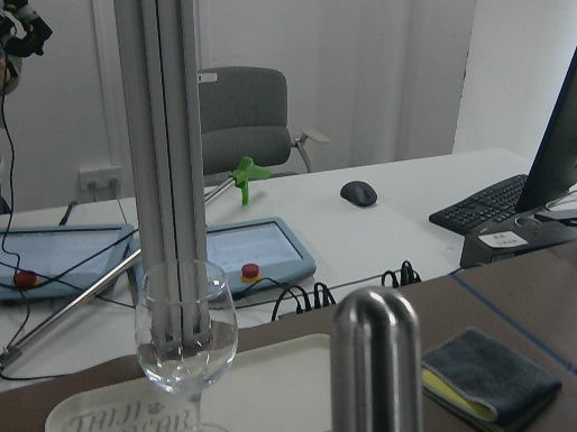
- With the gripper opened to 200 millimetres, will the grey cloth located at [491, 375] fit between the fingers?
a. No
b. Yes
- b
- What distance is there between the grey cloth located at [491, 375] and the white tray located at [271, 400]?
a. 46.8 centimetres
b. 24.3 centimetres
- b
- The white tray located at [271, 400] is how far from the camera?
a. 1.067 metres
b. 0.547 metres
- b
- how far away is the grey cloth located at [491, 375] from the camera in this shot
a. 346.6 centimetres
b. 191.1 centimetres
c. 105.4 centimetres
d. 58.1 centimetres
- d
